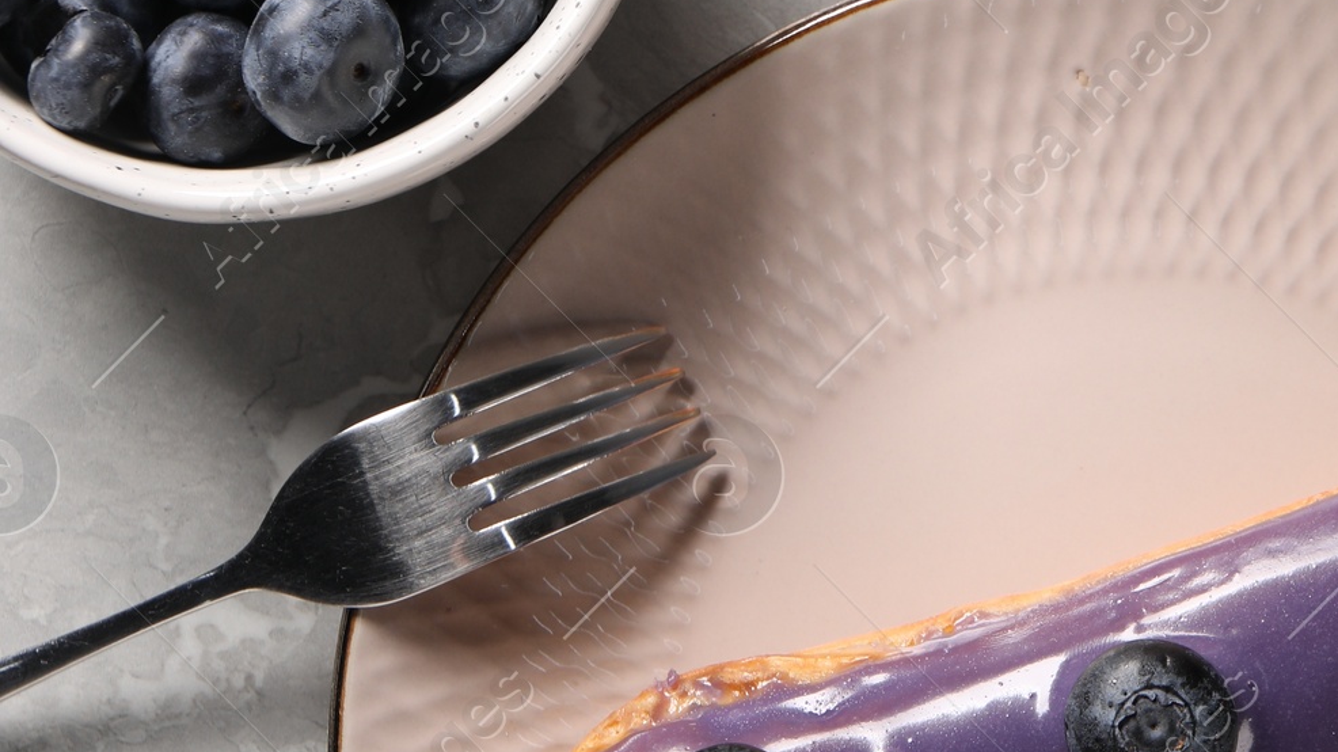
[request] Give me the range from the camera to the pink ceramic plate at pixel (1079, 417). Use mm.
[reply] Maybe 429 millimeters.
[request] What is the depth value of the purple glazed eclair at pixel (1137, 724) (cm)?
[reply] 38.9 centimeters or so.
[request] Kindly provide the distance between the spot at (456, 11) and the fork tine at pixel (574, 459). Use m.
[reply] 0.060 meters
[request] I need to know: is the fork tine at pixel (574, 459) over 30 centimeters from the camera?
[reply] Yes
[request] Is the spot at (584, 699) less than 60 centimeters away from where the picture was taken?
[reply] Yes
